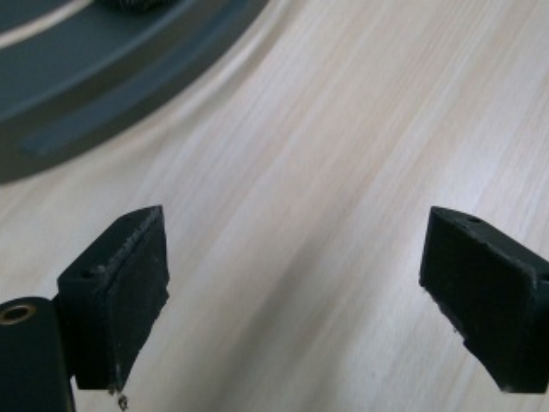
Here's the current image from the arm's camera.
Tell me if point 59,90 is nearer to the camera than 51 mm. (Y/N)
N
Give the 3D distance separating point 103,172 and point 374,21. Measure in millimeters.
144
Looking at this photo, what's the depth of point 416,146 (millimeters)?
163
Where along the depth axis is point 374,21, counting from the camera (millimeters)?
180
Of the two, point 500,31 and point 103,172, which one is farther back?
point 500,31
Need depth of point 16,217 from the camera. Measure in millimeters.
148
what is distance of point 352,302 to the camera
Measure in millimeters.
145
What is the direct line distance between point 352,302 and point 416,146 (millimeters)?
73
